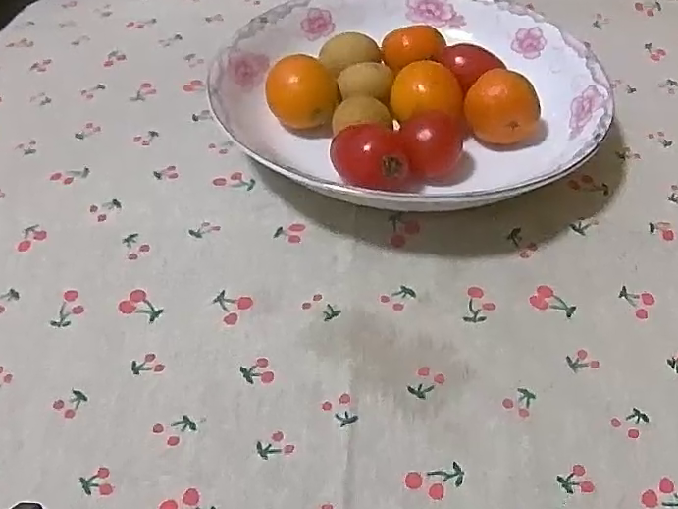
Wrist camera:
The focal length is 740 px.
Which of these is closer to the viewer: the white flower-rimmed plate or the tomato at (366, 153)?
a. the white flower-rimmed plate
b. the tomato
b.
From this photo, how wide is the tomato at (366, 153)?
a. 51 millimeters
b. 19 millimeters
c. 84 millimeters
d. 31 millimeters
d.
Estimate the distance between the camera and the cherry-print cloth.
a. 397 millimeters
b. 255 millimeters
b.
